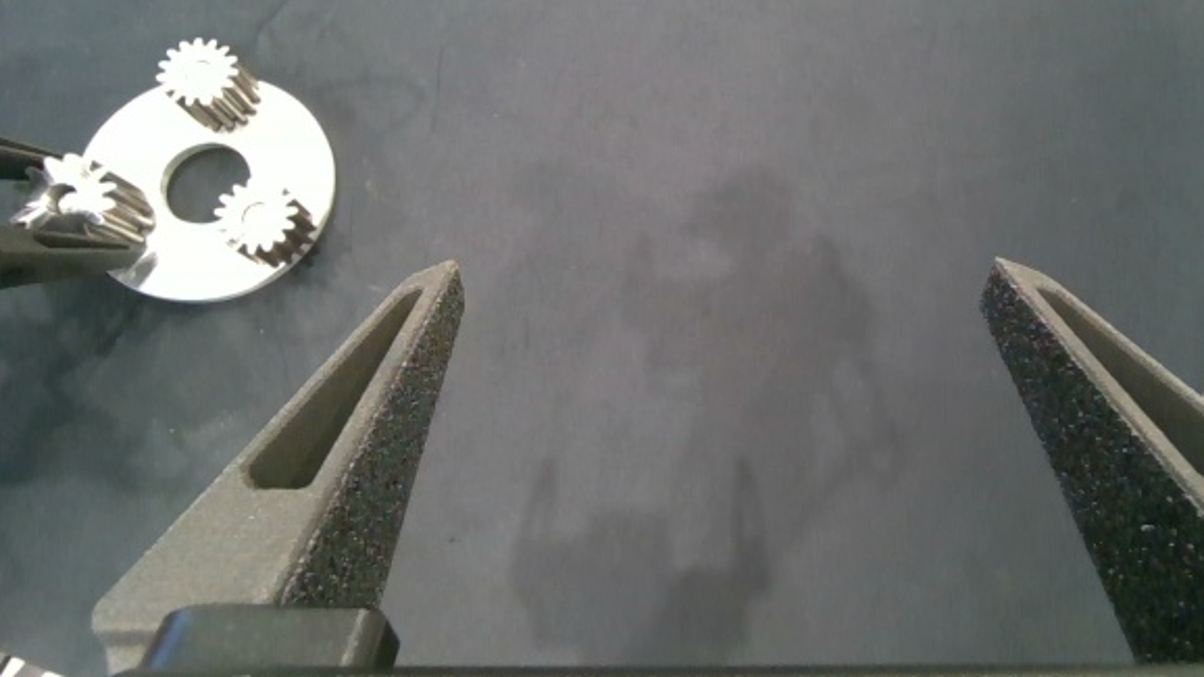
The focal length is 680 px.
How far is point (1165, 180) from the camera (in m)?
0.436
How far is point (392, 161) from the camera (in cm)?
40.4
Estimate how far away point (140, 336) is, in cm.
36.9
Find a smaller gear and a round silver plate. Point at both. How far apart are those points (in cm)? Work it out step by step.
Smaller gear: pixel (265, 221), depth ~ 35.6 cm
Round silver plate: pixel (190, 269), depth ~ 37.3 cm
Offset across the image ~ 5.7 cm
Depth offset = 37.3 - 35.6 = 1.7 cm
Total distance = sqrt(offset across the image**2 + depth offset**2) = sqrt(5.7**2 + 1.7**2) = 5.9 cm
